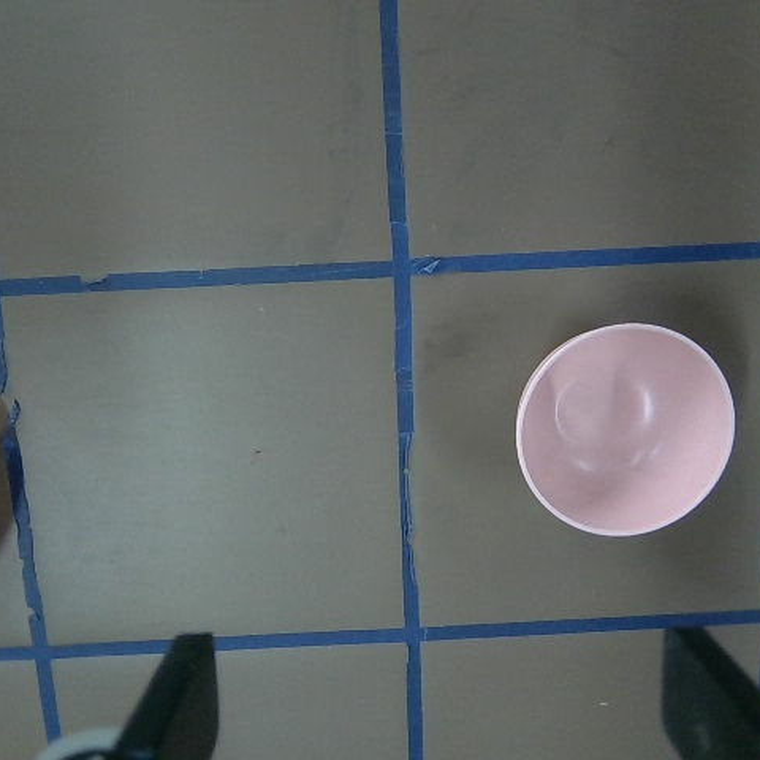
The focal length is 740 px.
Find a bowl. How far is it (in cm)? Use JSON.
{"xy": [626, 429], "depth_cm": 45.1}
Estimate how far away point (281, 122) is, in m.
0.416
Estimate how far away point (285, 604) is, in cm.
47.5
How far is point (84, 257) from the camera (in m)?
0.429
